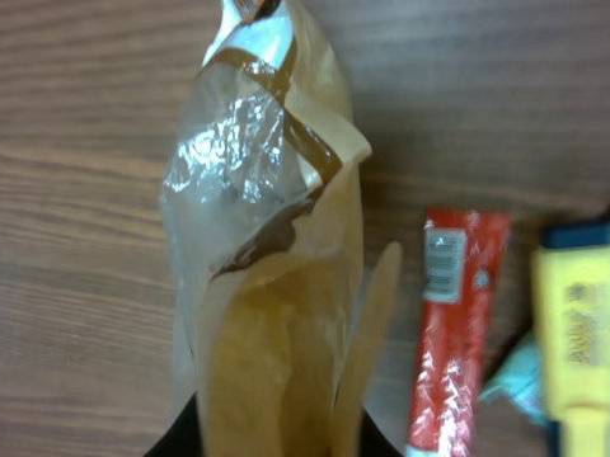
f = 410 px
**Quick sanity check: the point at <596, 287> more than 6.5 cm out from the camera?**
yes

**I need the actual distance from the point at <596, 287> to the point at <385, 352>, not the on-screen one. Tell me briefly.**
My estimate is 9.6 cm.

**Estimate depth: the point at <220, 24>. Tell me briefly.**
Close to 18.0 cm.

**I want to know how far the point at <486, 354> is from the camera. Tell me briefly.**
Roughly 20.3 cm from the viewpoint.

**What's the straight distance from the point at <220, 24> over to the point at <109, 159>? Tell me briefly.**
Around 8.8 cm, point to point.

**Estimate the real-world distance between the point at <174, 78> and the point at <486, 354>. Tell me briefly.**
roughly 19.9 cm

